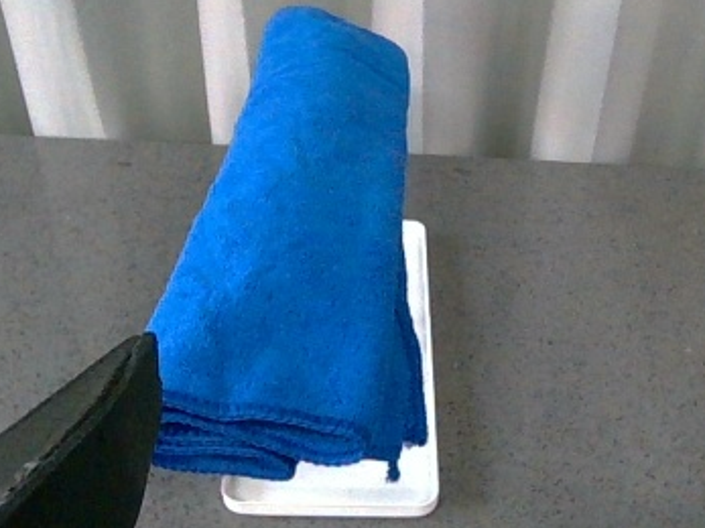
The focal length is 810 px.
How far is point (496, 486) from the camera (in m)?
0.417
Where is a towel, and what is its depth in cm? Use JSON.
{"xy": [281, 327], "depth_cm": 31.6}
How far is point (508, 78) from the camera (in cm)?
71.0
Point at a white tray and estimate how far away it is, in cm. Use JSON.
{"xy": [358, 490], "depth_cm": 40.7}
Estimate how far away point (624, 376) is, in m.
0.491
